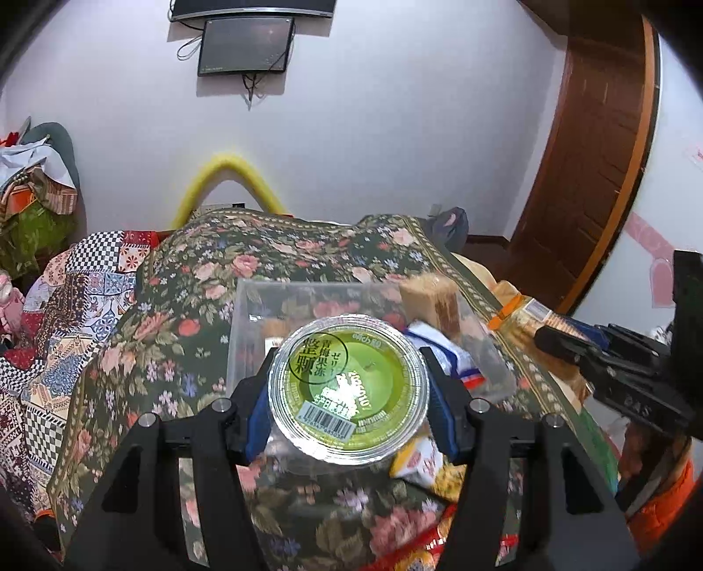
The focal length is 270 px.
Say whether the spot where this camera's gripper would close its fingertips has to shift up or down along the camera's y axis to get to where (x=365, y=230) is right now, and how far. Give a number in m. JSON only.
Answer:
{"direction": "up", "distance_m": 0.155}

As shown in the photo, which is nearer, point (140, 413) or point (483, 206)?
point (140, 413)

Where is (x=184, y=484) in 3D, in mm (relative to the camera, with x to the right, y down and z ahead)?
(-149, 176, 153)

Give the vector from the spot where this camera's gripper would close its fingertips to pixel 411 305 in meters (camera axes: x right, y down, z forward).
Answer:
(0.060, -0.013, 0.145)

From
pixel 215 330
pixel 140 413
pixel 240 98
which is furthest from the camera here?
pixel 240 98

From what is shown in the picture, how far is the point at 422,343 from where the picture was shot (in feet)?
0.72

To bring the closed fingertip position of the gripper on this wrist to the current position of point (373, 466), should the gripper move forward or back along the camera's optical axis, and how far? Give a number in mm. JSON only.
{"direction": "forward", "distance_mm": 72}

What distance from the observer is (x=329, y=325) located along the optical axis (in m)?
0.10

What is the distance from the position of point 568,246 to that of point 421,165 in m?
1.20

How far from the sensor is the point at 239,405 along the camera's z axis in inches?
2.99

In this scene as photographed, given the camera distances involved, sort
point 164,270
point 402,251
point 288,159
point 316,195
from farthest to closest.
point 316,195, point 288,159, point 402,251, point 164,270

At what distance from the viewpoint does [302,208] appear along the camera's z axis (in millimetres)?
1402

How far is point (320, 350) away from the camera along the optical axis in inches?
3.78

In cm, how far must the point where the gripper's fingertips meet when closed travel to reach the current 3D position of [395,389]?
4.4

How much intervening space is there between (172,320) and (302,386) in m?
0.29

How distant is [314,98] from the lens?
40.88 inches

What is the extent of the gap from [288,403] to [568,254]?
2076mm

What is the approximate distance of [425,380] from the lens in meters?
0.09

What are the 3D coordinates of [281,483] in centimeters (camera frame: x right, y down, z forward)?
(-6.1, 17.1, 17.8)

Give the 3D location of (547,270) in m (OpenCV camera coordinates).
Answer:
(1.458, -0.105, 1.649)

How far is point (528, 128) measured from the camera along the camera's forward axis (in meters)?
1.44

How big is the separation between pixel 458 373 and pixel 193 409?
0.25 m

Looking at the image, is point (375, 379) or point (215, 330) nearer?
point (375, 379)

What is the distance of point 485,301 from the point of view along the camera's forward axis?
42.7 centimetres

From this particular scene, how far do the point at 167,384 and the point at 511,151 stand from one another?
2.16m

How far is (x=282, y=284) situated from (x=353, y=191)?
4.198 ft
